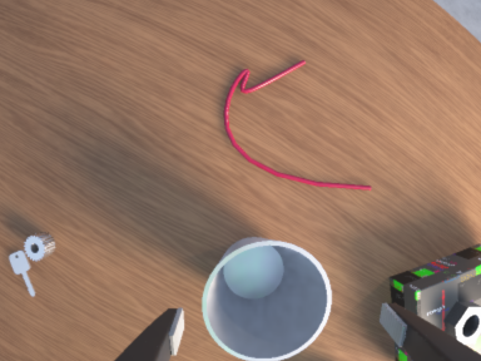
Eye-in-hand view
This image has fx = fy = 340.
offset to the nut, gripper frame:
Right by 218 mm, then down by 100 mm, then forward by 132 mm
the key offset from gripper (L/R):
Left by 244 mm
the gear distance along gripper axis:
154 mm
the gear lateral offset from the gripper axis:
Left by 199 mm
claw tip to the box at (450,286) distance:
242 mm
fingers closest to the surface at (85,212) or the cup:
The cup
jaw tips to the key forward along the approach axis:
169 mm
